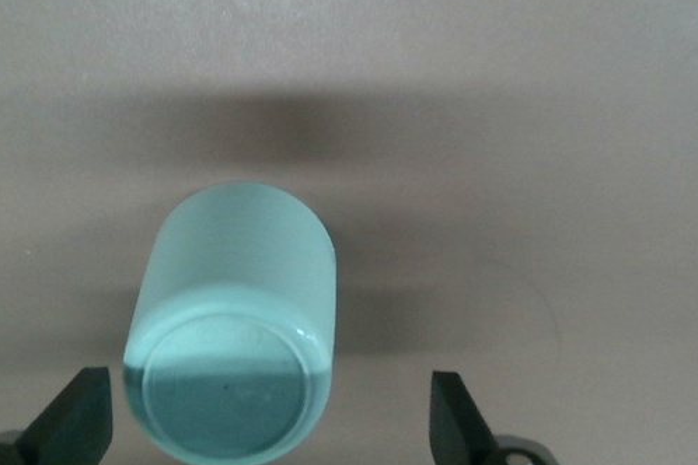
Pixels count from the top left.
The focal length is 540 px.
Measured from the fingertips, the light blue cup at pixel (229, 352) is 3.2 cm away.
